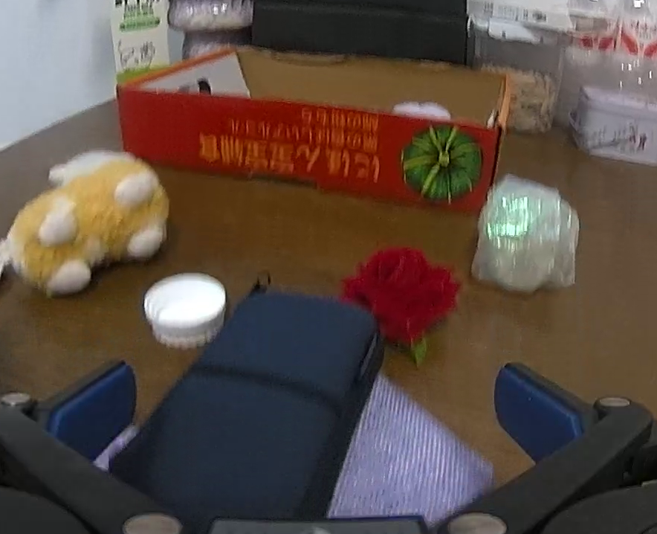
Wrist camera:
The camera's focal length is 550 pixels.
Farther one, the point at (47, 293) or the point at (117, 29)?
point at (117, 29)
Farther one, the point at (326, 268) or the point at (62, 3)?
point at (62, 3)
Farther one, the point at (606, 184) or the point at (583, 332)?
point at (606, 184)
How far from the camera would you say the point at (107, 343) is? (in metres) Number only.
0.262
